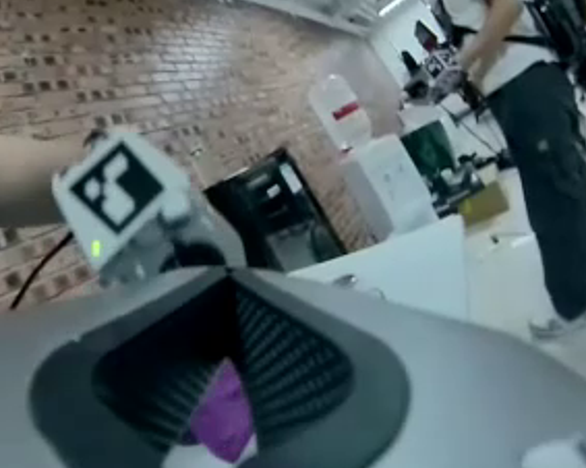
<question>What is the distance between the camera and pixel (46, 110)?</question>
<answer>807 millimeters</answer>
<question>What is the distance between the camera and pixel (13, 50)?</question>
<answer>704 millimeters</answer>
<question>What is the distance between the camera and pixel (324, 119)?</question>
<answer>1756 millimeters</answer>
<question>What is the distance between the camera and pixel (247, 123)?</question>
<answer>1687 millimeters</answer>
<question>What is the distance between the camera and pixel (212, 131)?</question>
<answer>1444 millimeters</answer>
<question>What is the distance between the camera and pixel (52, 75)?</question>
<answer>830 millimeters</answer>
